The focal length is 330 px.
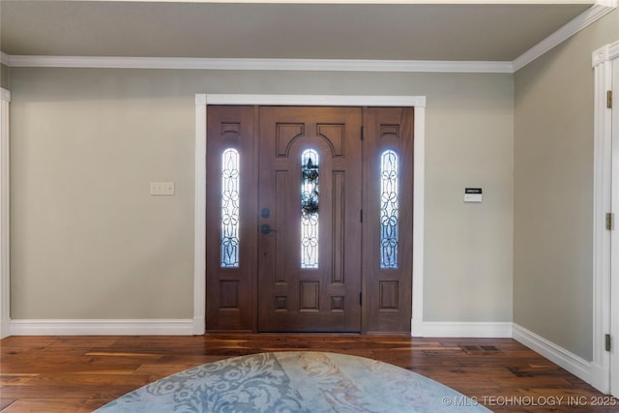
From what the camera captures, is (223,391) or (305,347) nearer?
(223,391)

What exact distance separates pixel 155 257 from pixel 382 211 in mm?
2096

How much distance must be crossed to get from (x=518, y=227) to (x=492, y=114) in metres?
1.04

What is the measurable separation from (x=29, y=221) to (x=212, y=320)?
184 centimetres

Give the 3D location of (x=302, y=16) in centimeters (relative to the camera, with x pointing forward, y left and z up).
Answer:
(223, 5, 129)

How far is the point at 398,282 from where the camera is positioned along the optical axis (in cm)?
301

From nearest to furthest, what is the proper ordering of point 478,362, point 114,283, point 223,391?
point 223,391
point 478,362
point 114,283

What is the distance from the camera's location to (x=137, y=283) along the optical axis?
9.68 ft

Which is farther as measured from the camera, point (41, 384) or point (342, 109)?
point (342, 109)

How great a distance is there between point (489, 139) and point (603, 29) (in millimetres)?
1043

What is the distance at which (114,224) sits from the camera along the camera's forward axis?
2.95 meters

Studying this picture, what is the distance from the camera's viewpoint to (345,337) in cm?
295

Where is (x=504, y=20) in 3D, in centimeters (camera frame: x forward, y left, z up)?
(230, -136, 129)

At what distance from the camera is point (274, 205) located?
301 cm

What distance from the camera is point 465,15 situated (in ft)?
7.34

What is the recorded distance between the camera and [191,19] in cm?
229

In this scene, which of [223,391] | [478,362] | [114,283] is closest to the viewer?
[223,391]

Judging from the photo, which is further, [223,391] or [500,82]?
[500,82]

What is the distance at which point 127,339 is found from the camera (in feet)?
9.35

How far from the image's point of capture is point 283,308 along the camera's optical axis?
119 inches

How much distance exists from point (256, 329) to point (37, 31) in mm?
2926

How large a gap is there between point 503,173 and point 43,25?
3849 mm

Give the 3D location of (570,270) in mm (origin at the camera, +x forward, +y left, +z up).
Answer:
(2354, -1862, -456)
